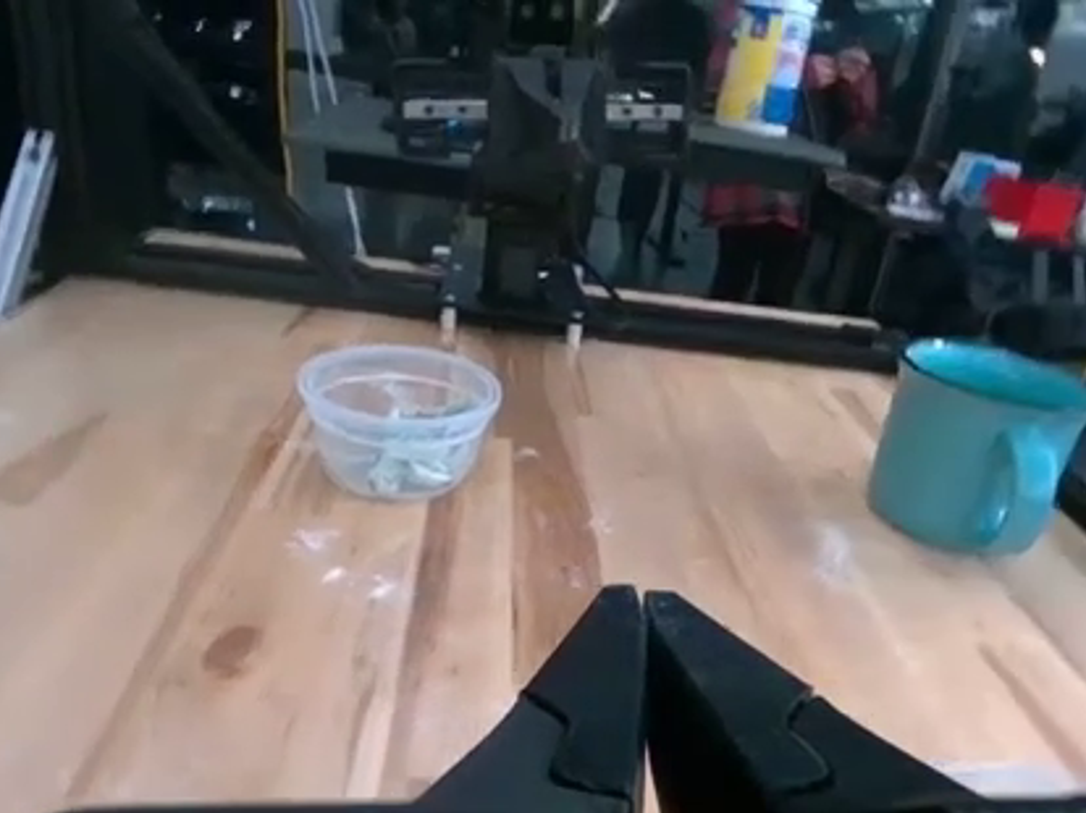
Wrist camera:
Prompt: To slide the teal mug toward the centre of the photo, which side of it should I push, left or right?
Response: right

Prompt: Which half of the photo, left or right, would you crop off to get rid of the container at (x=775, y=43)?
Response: right

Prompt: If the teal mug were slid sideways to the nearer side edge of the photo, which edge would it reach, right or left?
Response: right

